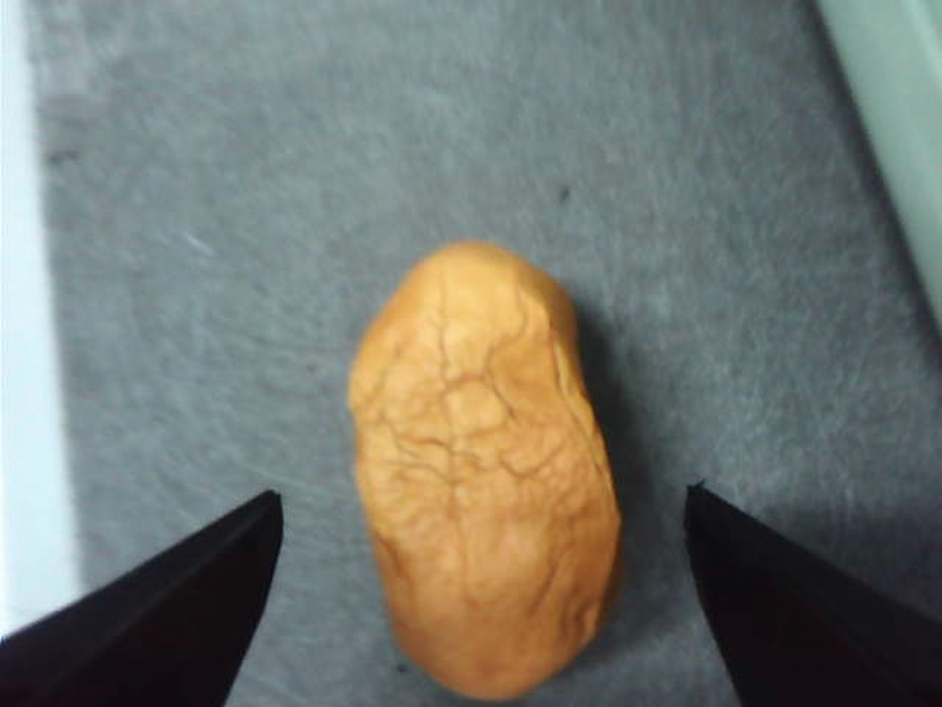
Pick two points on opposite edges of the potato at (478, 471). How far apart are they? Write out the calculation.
Physical span ≈ 4.6 cm
Edge pixels: (361, 499), (604, 442)
Span in the image = √((604 - 361)² + (499 - 442)²) = 250 px
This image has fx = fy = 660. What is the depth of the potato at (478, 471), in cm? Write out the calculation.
Depth = focal length · physical span / span in the image = 660 · 4.6 / 250 = 12.1 cm
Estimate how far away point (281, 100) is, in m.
0.186
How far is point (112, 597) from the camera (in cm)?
8.5
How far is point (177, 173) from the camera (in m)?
0.184
